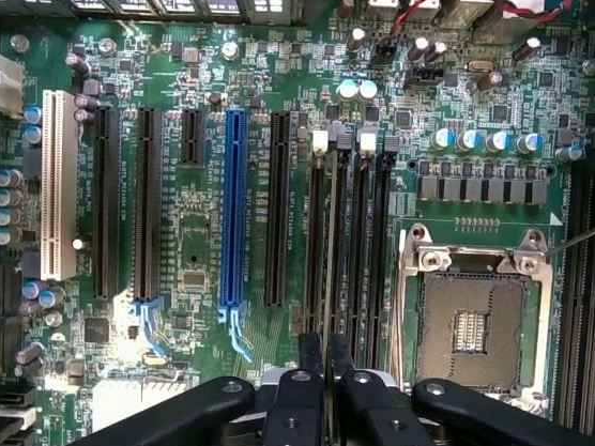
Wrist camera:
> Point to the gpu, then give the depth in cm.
This photo doesn't show any gpu.
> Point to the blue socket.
[232, 213]
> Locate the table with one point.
I can't see the table here.
